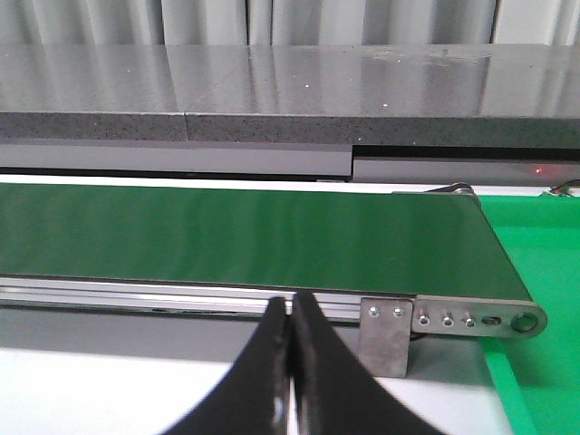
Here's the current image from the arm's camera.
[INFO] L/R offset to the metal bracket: Right 6 cm
